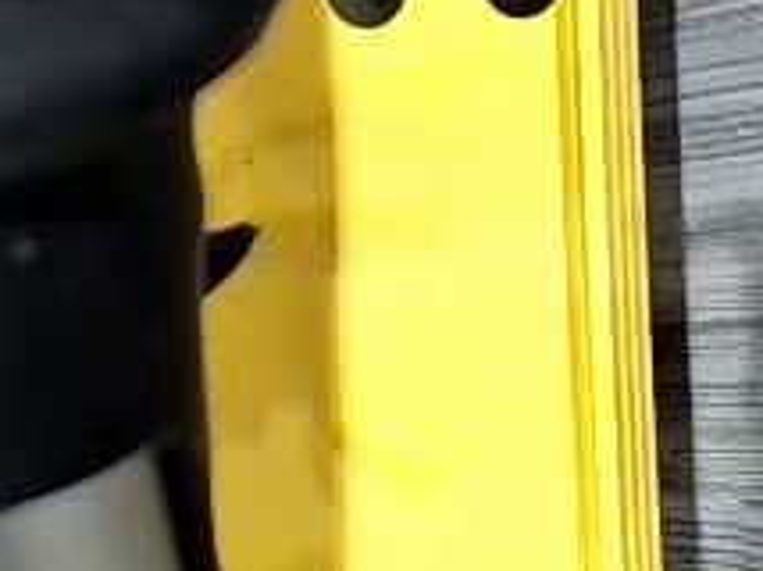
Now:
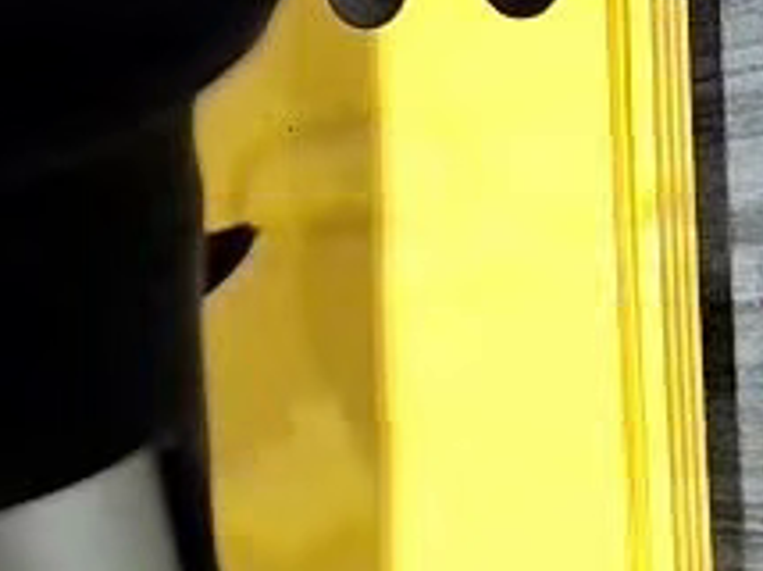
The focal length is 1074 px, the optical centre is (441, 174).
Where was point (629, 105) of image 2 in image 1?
[580, 129]
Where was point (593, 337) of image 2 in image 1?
[545, 358]
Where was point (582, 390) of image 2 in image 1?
[535, 411]
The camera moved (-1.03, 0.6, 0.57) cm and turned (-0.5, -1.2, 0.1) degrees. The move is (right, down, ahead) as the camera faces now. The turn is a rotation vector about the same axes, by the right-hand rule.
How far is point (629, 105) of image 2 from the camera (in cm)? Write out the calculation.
In image 1: (580, 129)
Lens distortion: small
With the camera's turn undone = (580, 129) rotated by (0.5, 1.2, -0.1) degrees = (603, 119)
Parallax in x = 603 - 629 = -26 px
Pixels from centre = 603 - 441 = 162 px
Depth = (focal length * move right - pixels from centre * move ahead) / parallax = (1074 * (-1.03) - 162 * 0.57) / (-26) = (-1106.22 - 92.34) / (-26) = -1198.56 / (-26) = 46.1 cm
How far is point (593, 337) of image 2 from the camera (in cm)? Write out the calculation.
In image 1: (545, 358)
Lens distortion: small
With the camera's turn undone = (545, 358) rotated by (0.5, 1.2, -0.1) degrees = (568, 349)
Parallax in x = 568 - 593 = -25 px
Pixels from centre = 568 - 441 = 127 px
Depth = (focal length * move right - pixels from centre * move ahead) / parallax = (1074 * (-1.03) - 127 * 0.57) / (-25) = (-1106.22 - 72.39) / (-25) = -1178.61 / (-25) = 47.1 cm
